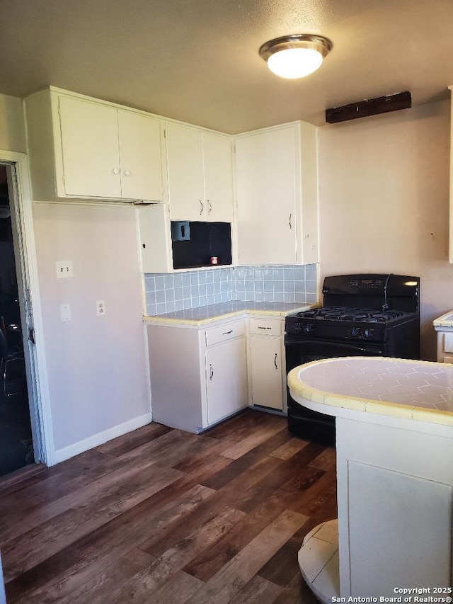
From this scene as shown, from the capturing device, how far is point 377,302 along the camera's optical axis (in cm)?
366

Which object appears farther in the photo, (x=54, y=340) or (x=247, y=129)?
(x=247, y=129)

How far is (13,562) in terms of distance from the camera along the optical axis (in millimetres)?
2211

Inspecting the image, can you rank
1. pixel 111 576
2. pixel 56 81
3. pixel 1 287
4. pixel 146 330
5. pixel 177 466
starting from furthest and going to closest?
pixel 1 287
pixel 146 330
pixel 177 466
pixel 56 81
pixel 111 576

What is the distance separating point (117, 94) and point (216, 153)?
1198 mm

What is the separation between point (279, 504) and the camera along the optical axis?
8.50 feet

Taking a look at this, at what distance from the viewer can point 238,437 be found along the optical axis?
3510 millimetres

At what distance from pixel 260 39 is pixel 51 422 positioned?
8.58 ft

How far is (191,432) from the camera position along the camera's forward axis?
11.9 feet

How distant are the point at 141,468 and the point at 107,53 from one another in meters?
2.44

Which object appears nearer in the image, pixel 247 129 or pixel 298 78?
pixel 298 78

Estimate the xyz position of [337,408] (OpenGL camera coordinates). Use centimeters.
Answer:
(38, -37, -162)

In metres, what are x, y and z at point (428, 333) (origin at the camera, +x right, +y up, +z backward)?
(1.53, -0.24, -3.53)

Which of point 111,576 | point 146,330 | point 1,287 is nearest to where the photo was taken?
point 111,576

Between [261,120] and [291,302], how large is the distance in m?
1.58

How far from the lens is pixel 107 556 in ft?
7.28

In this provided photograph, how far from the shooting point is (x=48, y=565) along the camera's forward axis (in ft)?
7.15

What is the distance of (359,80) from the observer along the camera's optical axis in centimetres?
279

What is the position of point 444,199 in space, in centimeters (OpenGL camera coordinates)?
(158, 74, -338)

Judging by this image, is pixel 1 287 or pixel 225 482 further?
pixel 1 287

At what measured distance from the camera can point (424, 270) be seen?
3521 millimetres

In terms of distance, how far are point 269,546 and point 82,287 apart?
2072mm

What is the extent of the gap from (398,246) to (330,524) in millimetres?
2212
